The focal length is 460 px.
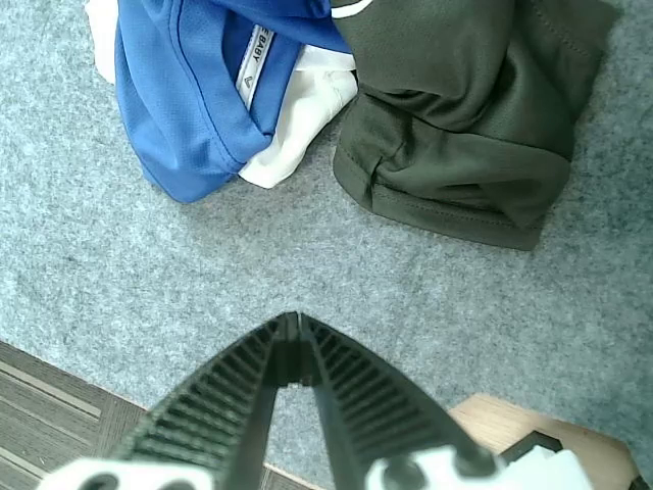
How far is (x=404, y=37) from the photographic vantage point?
0.182 m

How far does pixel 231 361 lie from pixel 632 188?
209mm

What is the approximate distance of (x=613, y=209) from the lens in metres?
0.222

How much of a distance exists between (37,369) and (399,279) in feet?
4.195

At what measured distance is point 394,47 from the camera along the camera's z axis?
186mm

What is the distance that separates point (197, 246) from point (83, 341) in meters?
0.106

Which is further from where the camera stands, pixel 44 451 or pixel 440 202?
pixel 44 451

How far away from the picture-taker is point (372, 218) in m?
0.252

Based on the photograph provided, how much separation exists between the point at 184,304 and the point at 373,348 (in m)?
0.119

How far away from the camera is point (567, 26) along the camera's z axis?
19.8 cm

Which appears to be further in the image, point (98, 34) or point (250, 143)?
point (98, 34)

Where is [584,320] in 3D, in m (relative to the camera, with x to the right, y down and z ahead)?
(0.128, 0.036, 0.228)

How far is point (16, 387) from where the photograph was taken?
1.233 meters

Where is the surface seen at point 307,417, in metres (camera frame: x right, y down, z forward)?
(-0.010, 0.100, 0.271)

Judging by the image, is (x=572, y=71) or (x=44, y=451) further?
(x=44, y=451)

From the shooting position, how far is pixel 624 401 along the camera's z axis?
0.224 meters

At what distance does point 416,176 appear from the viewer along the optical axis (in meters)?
0.222

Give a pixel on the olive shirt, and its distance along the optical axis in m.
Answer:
(459, 123), 0.215 m
